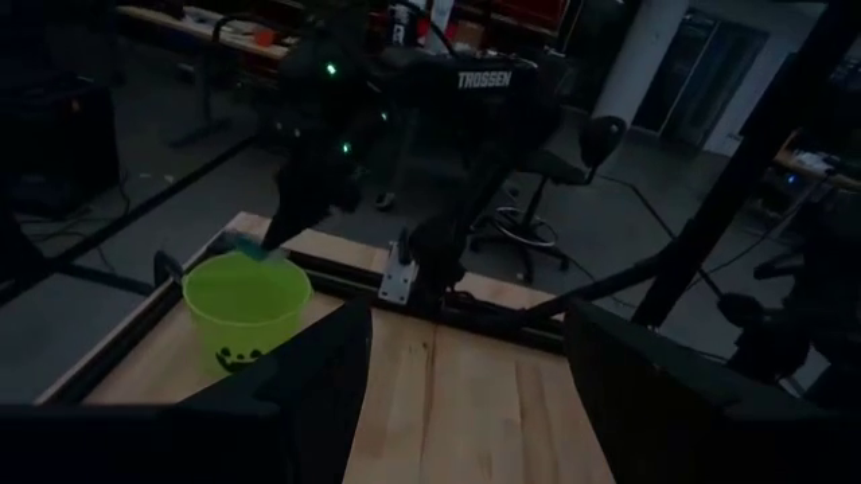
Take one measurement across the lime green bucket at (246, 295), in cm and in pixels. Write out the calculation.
Real size ≈ 13.8 cm
Edges: (195, 323), (310, 288)
Apparent size = sqrt((310 - 195)^2 + (323 - 288)^2) = 120 px
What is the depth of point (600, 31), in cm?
456.0
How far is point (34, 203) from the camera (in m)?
1.91
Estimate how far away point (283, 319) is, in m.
0.51
